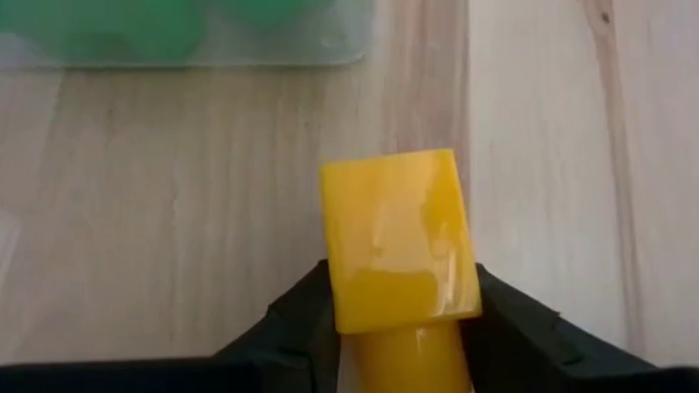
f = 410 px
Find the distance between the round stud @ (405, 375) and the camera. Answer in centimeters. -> 8.1 centimeters
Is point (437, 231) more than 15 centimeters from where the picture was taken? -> nope
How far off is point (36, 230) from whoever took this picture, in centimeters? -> 13.7 centimeters
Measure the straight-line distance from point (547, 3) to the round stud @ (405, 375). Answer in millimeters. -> 132 millimeters
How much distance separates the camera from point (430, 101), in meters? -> 0.133 meters
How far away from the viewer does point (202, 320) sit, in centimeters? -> 12.1 centimeters
